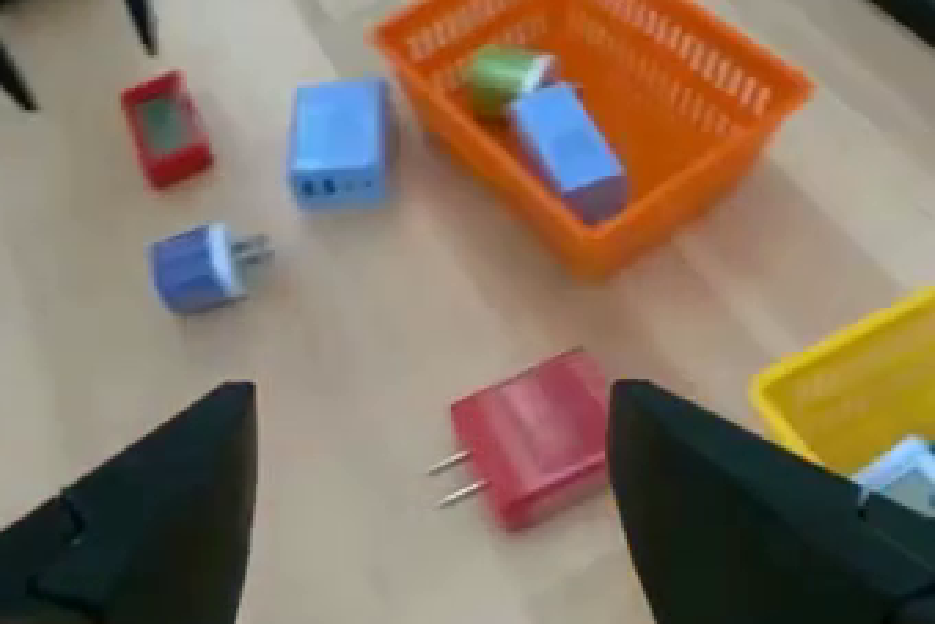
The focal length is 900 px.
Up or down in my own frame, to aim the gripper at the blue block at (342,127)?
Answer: You'd move down.
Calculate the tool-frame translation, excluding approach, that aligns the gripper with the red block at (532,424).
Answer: The gripper should go 2.0 in to the right and 4.2 in down.
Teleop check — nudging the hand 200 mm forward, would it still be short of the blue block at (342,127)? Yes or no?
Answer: Yes
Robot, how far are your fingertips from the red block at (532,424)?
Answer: 8.5 in away.
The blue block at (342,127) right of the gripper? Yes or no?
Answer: No
